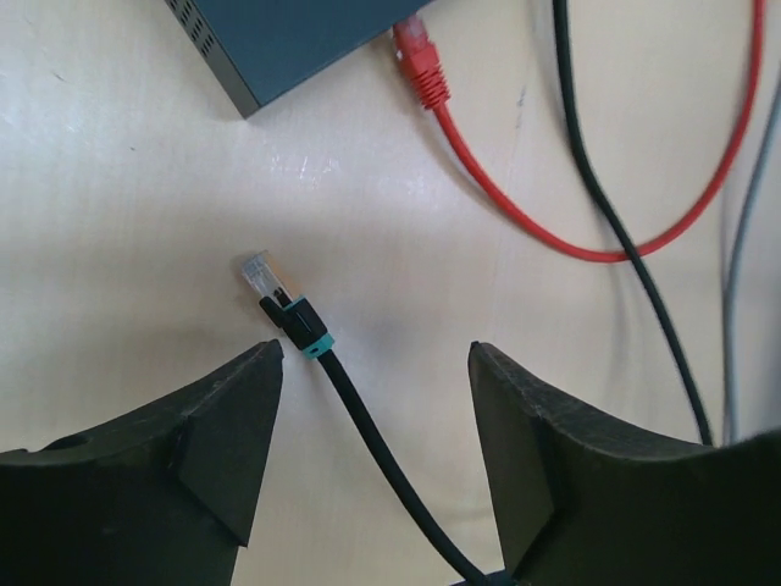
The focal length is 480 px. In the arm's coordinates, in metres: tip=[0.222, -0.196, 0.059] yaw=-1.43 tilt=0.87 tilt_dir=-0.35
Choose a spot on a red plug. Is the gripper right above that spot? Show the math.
Red plug: at (419, 57)
Going straight down, the gripper lands at: (329, 329)
Offset right in the picture ≈ 0.039 m
Offset up in the picture ≈ 0.103 m
Picture right, in the arm's axes = (cos(yaw), sin(yaw)) = (cos(-1.43), sin(-1.43)) = (0.140, -0.990)
Picture up, in the arm's axes = (-sin(yaw), cos(yaw)) = (0.990, 0.140)
Move = offset right × picture right + offset up × picture up = 0.039 × (0.140, -0.990) + 0.103 × (0.990, 0.140) = (0.107, -0.024) m
Target = tip + move = (0.222, -0.196) + (0.107, -0.024) = (0.329, -0.220) m
Length of the move = √(0.107² + (-0.024)²) = 0.110 m
Lined up (within 0.02 m)? 0.110 ≥ 0.02, so no
